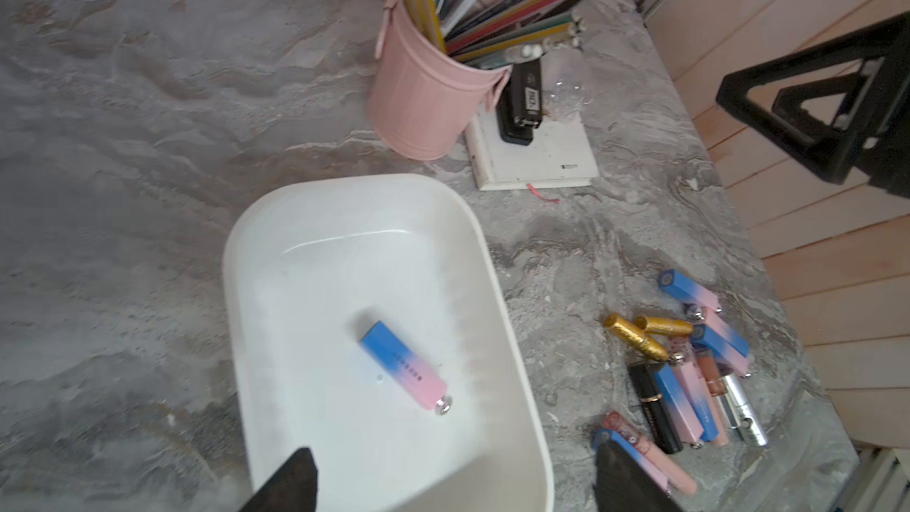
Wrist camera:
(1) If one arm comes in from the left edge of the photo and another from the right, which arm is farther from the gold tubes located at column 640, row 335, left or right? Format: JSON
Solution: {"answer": "left"}
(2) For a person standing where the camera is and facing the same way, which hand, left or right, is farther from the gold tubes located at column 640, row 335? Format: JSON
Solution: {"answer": "left"}
